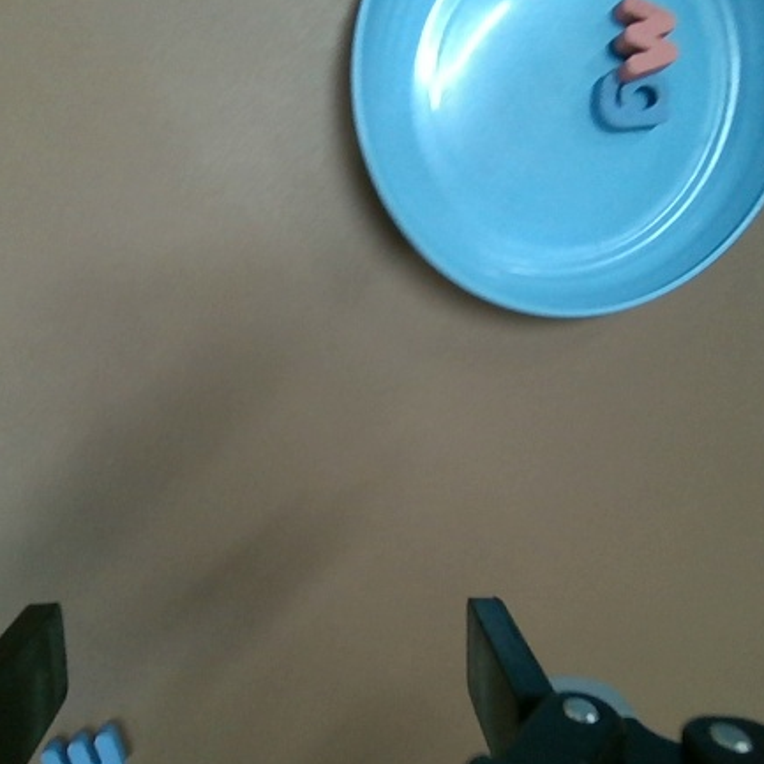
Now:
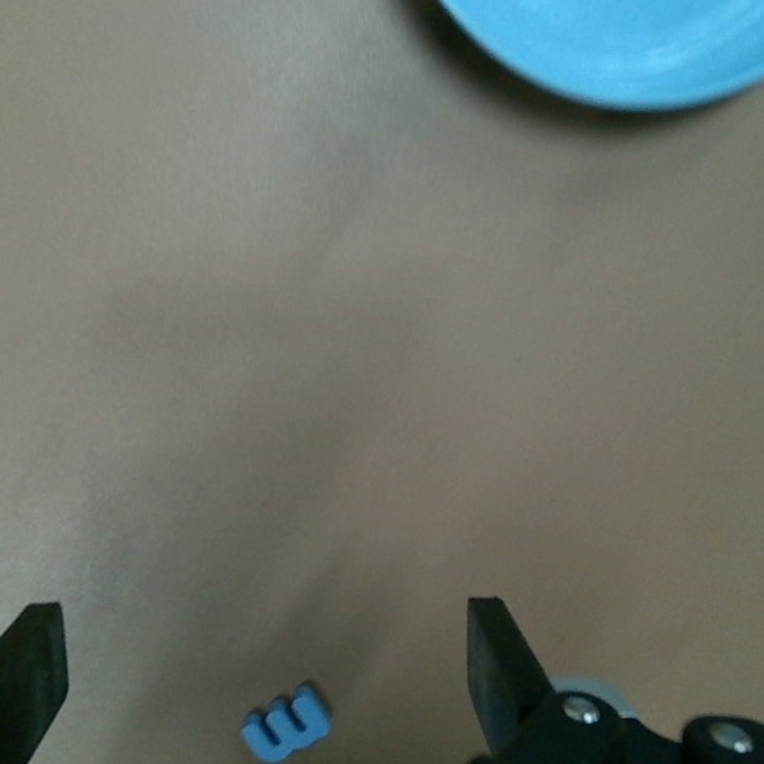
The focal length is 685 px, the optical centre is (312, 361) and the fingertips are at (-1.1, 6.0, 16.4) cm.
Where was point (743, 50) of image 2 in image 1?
[590, 288]
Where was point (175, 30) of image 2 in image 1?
[143, 126]
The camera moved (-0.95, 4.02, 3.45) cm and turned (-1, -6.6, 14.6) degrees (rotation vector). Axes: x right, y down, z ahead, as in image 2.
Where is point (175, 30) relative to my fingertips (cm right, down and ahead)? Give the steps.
Match in image 1: (143, 126)
Lens distortion: small
Corrected for the turn = (143, 126) rotated by (1, 6.6, -14.6) degrees = (170, 158)
Parallax in y = 158 - 30 = 128 px
Pixels from centre = 158 - 361 = -203 px
Depth = (focal length * move down - pixels from centre * move ahead) / parallax = (685 * 4.02 - (-203) * 3.45) / 128 = (2753.7 - (-700.35)) / 128 = 3454.05 / 128 = 27.0 cm
Right of the camera = (x - centre x) * depth / focal length = (175 - 312) * 27.0 / 685 = -5.4 cm
Down from the camera = (y - centre y) * depth / focal length = (30 - 361) * 27.0 / 685 = -13.0 cm
Offset = (right, down, depth) - fingertips = (-5.4, -13.0, 27.0) - (-1.1, 6.0, 16.4) = (-4.3, -19.0, 10.6) cm
Between the fingers? no
